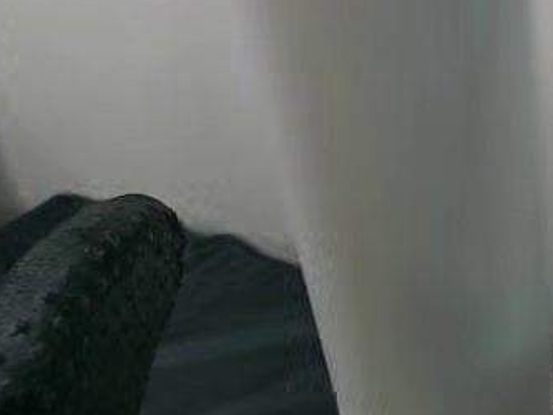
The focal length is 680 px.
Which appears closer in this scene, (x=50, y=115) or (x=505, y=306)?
(x=505, y=306)

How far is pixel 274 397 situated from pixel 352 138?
0.439 metres

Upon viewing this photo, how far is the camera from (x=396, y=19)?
7.3 cm

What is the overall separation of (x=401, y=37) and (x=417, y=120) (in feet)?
0.035

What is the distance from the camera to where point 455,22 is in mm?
73

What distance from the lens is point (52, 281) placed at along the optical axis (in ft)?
0.247

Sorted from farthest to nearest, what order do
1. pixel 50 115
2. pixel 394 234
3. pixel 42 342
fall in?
pixel 50 115, pixel 394 234, pixel 42 342

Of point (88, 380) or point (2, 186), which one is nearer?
point (88, 380)

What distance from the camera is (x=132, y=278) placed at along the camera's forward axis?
84 millimetres

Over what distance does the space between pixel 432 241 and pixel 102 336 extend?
0.041 m

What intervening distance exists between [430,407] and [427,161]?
0.041 m

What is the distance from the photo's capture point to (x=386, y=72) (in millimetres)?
76

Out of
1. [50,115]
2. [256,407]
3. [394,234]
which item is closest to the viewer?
[394,234]

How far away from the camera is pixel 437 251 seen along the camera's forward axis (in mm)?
88

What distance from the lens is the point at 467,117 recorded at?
8.0cm

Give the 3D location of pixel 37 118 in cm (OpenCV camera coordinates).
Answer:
(-29.3, -11.1, 85.9)

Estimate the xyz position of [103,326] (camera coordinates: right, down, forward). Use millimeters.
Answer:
(-18, 13, 76)

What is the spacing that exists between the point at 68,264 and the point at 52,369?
0.014 metres

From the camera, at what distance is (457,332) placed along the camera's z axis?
0.310 feet

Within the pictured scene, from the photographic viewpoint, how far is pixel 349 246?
91 millimetres

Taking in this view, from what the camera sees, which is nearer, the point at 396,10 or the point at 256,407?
the point at 396,10

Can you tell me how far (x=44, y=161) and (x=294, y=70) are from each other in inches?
34.38

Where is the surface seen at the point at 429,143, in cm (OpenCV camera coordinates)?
(1.8, -0.8, 8.1)
